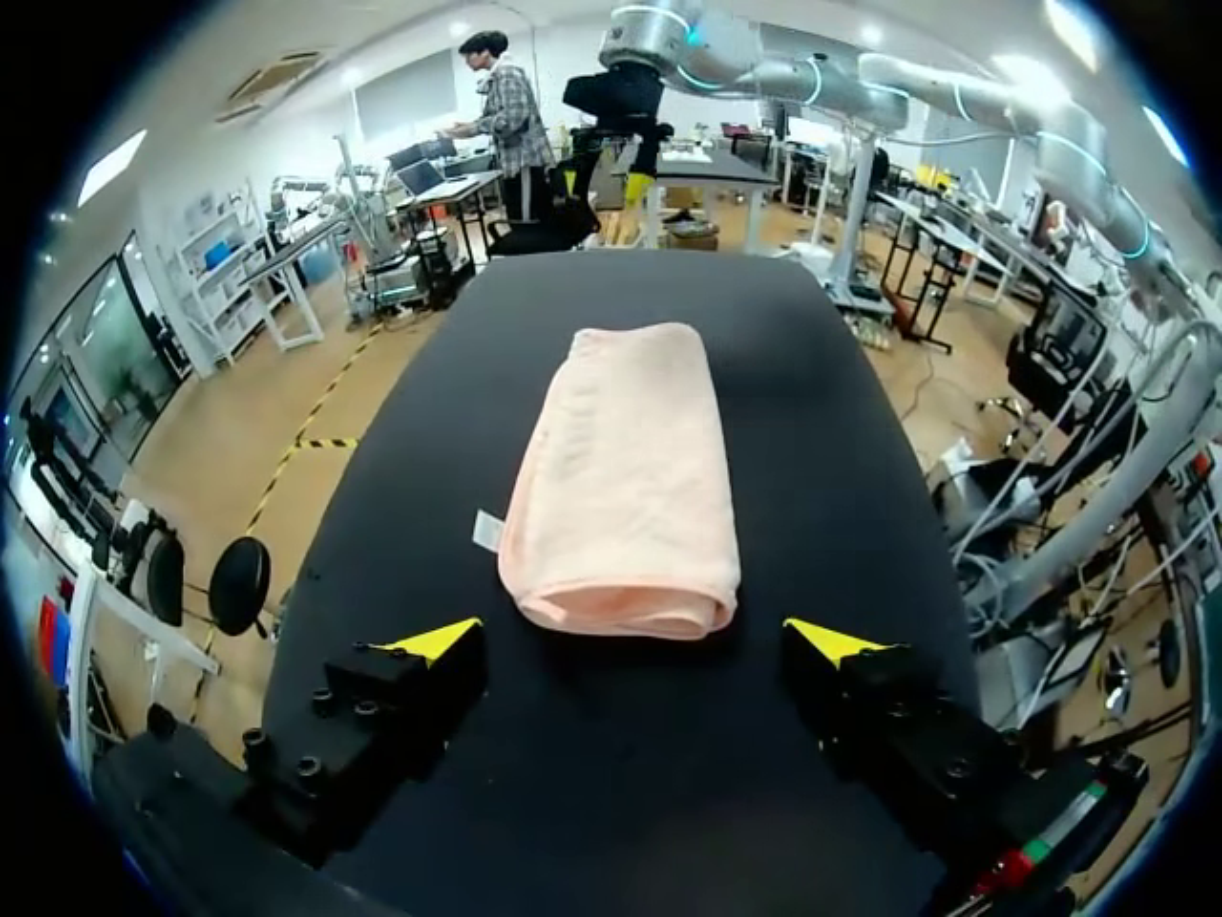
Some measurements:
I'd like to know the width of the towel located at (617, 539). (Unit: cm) approximately 18.9 cm
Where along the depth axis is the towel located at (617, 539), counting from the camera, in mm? approximately 291 mm
